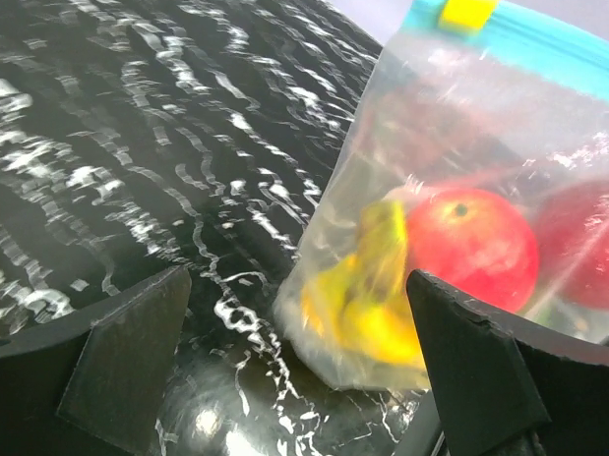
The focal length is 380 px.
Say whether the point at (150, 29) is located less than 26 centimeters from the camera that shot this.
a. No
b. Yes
a. No
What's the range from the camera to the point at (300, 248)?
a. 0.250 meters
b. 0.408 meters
b. 0.408 meters
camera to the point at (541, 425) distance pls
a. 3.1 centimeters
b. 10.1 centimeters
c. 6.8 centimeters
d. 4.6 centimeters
c. 6.8 centimeters
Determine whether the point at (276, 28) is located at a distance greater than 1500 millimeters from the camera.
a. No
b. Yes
a. No
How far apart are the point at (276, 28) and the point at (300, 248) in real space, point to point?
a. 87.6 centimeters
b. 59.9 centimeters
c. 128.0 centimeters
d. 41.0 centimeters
d. 41.0 centimeters
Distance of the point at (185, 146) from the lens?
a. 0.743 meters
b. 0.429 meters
b. 0.429 meters
